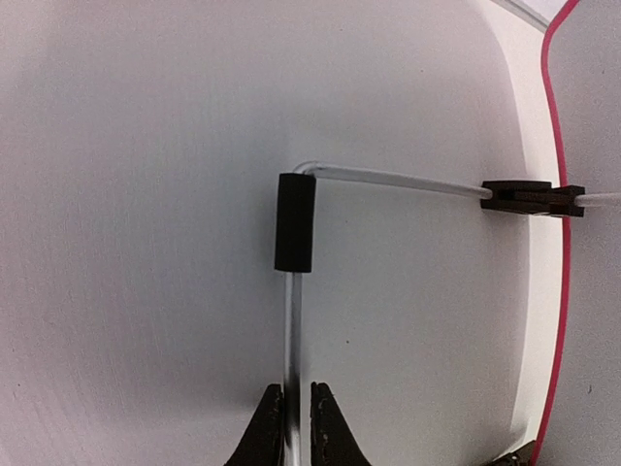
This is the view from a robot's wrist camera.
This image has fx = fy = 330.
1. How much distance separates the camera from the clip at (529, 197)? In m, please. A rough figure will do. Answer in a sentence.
Measured from the camera, the clip at (529, 197) is 0.12 m away.
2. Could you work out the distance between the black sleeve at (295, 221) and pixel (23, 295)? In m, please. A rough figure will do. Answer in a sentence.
In the real scene, the black sleeve at (295, 221) and pixel (23, 295) are separated by 0.08 m, point to point.
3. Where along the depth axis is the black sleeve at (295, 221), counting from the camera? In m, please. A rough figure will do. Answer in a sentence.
From the viewpoint of this photo, the black sleeve at (295, 221) is 0.09 m away.
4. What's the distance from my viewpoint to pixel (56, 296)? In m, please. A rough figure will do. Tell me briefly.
Pixel (56, 296) lies at roughly 0.07 m from the camera.
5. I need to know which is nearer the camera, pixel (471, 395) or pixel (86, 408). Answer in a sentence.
Of pixel (471, 395) and pixel (86, 408), the shallower in depth is pixel (86, 408).
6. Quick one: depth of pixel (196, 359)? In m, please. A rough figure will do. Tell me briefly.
Along the camera's viewing axis, pixel (196, 359) is 0.09 m out.
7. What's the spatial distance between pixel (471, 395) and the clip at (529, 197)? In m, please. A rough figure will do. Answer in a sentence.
The actual distance between pixel (471, 395) and the clip at (529, 197) is close to 0.10 m.
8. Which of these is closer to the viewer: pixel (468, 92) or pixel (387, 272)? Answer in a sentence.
Between pixel (468, 92) and pixel (387, 272), the lens is nearest to pixel (387, 272).
